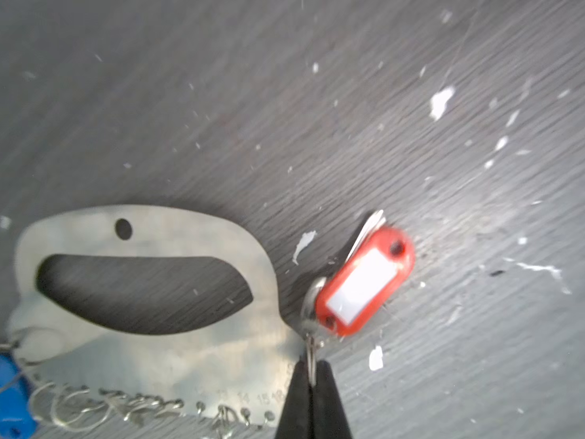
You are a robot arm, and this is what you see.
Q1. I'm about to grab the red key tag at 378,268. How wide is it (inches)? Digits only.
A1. 0.9

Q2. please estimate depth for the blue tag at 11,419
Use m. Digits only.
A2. 0.126

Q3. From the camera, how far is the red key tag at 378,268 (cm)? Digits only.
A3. 10.9

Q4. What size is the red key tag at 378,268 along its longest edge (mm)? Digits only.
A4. 51

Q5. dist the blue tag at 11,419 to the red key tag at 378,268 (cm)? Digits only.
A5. 18.4

